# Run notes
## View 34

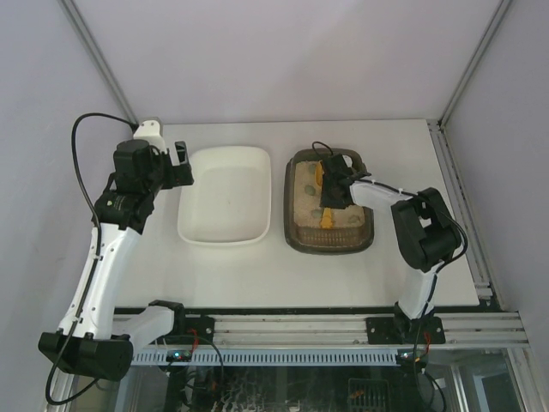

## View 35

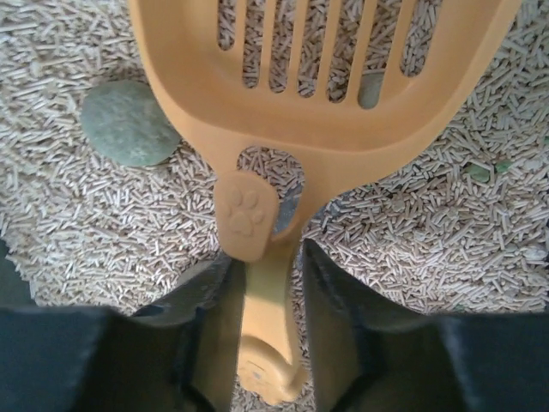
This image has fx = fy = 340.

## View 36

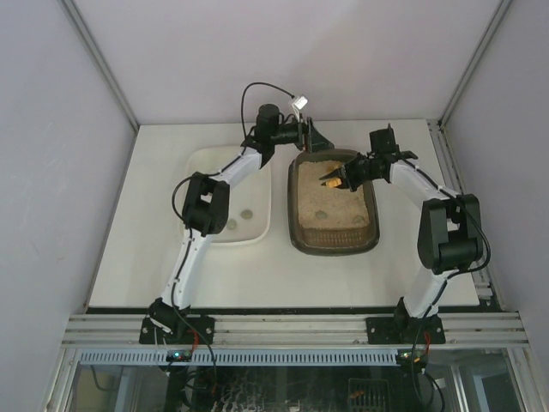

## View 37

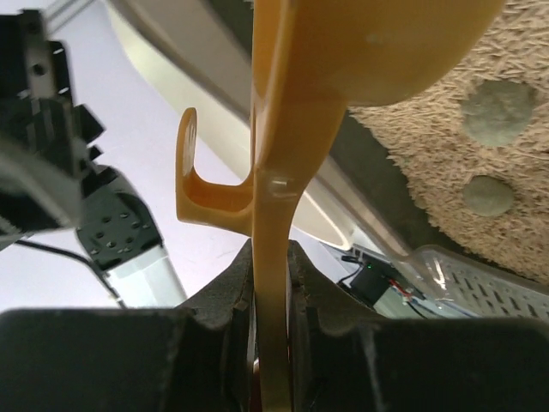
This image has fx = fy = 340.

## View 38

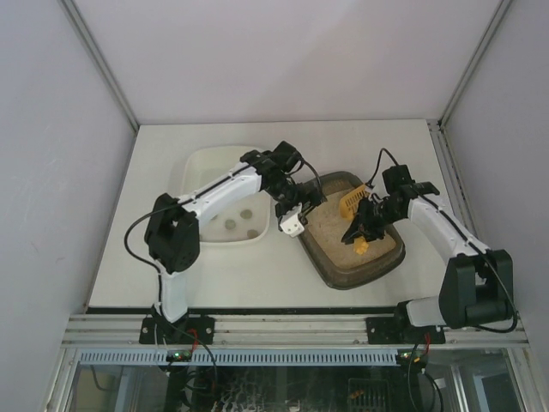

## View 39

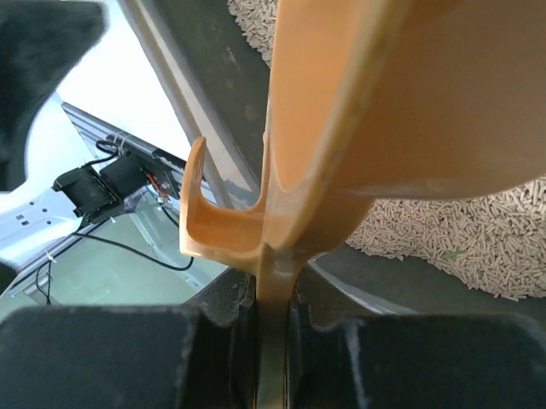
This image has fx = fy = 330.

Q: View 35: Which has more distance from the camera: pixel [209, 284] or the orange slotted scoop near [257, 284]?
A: The orange slotted scoop near [257, 284]
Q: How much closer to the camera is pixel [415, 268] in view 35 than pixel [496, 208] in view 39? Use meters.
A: 0.024 metres
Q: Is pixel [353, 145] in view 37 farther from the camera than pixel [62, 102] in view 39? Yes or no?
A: No
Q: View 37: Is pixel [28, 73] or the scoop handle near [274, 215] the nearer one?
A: The scoop handle near [274, 215]
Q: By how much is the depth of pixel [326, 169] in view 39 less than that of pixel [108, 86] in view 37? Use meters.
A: 0.666 metres
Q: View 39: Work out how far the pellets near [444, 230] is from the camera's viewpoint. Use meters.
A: 0.208 metres
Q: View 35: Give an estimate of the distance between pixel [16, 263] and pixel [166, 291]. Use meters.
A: 0.068 metres
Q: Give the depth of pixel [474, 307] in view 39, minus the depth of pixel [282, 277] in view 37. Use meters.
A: 0.098 metres
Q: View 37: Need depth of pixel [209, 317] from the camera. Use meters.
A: 0.070 metres
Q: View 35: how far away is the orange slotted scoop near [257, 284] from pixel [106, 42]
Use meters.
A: 0.104 metres
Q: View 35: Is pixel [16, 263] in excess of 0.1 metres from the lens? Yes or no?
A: Yes
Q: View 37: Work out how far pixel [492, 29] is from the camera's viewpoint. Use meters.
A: 0.150 metres
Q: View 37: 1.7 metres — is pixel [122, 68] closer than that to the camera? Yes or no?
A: Yes
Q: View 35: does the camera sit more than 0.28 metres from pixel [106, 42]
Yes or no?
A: No
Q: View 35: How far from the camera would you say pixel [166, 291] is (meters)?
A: 0.168 metres
